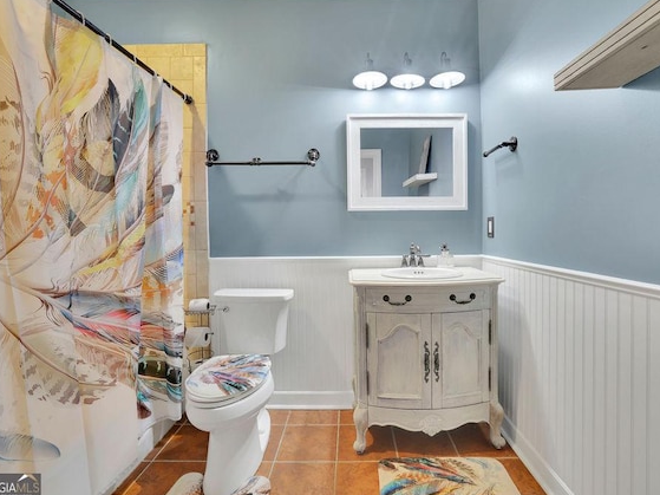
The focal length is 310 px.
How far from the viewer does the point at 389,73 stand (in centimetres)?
193

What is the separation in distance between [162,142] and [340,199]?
1.00 meters

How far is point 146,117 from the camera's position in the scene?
1.44 meters

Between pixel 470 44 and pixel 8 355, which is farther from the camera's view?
pixel 470 44

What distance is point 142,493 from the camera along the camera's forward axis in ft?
4.54

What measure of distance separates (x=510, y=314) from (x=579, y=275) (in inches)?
22.6

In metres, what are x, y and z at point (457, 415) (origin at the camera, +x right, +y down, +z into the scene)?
(0.61, 0.80, 1.47)

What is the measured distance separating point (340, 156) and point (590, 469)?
71.6 inches

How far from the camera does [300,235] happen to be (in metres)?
2.00

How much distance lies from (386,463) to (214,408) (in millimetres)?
847

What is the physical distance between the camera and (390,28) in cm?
193

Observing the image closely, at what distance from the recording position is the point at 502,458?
57.8 inches

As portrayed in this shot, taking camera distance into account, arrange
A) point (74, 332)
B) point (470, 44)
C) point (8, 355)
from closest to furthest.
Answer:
point (8, 355)
point (74, 332)
point (470, 44)

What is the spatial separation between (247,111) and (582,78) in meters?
1.72

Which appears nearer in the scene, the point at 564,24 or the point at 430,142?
the point at 564,24

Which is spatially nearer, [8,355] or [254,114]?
[8,355]

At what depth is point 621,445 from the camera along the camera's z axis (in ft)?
2.99

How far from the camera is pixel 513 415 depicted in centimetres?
155

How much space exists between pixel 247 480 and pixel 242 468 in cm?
6

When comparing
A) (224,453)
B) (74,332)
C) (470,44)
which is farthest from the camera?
(470,44)

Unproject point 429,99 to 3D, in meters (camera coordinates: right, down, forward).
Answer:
(0.62, -0.92, 1.93)

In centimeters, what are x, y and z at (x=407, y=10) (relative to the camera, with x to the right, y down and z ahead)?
(49, -147, 191)

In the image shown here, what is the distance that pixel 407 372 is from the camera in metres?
1.48
